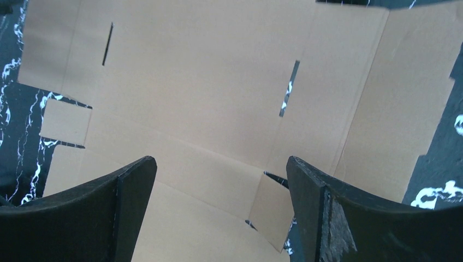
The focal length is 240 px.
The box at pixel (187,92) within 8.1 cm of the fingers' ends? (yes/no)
no

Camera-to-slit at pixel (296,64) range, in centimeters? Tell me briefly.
About 24.3 cm from the camera.

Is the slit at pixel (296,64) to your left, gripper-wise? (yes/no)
no

